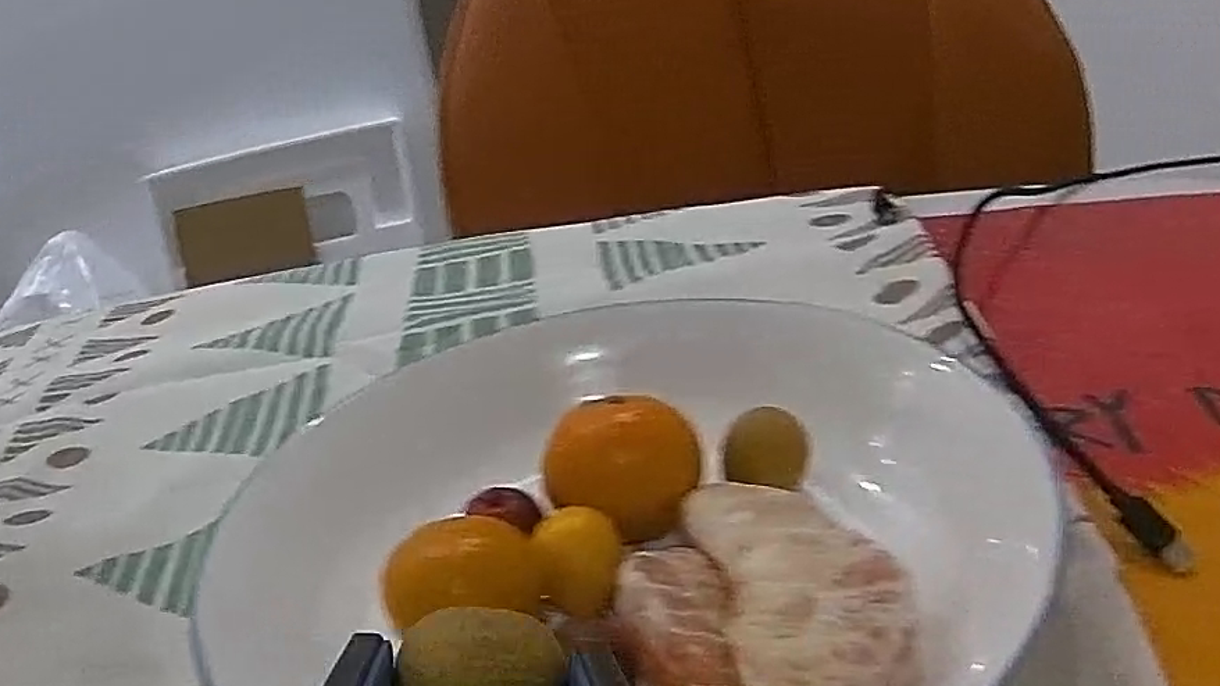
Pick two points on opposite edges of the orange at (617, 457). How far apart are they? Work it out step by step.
Real span ~ 3.8 cm
Edge pixels: (556, 426), (686, 492)
Span in the image = sqrt((686 - 556)**2 + (492 - 426)**2) = 146 px
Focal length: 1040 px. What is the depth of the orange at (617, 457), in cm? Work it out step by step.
Depth = focal length * real span / span in the image = 1040 * 3.8 / 146 = 27.1 cm
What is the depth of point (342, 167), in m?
1.71
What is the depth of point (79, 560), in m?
0.32
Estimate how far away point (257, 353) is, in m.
0.45
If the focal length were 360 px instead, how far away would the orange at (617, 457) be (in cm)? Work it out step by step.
Depth = focal length * real span / span in the image = 360 * 3.8 / 146 = 9.4 cm
